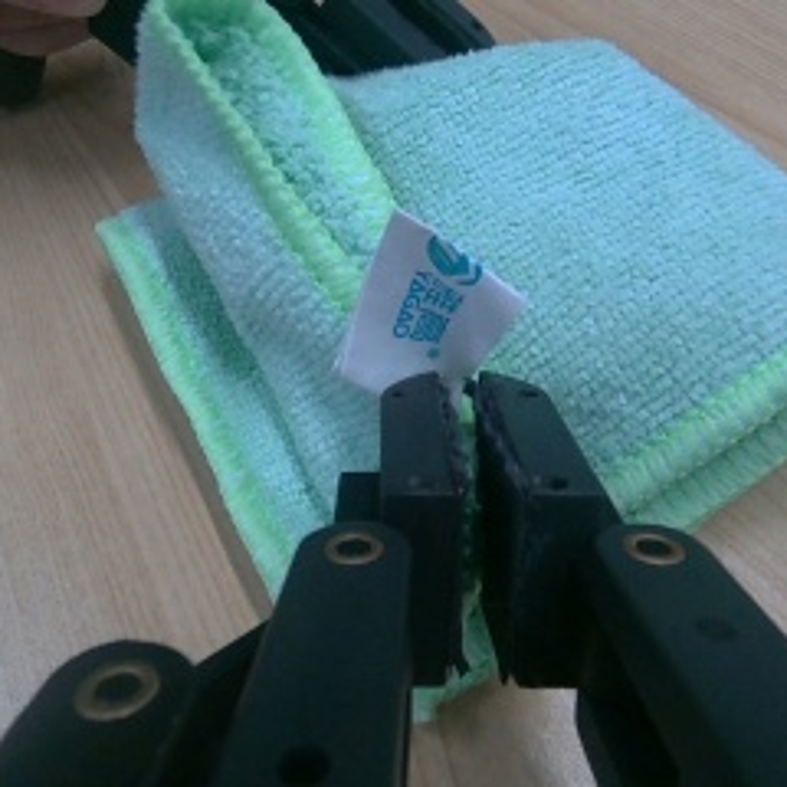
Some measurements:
Is the width of the white tag too great for fingers that open to 0.04 meters?
Answer:
Nope
Across the image, toward the towel at (726, 319), which way does the white tag need to go? Left or right?
Answer:
right
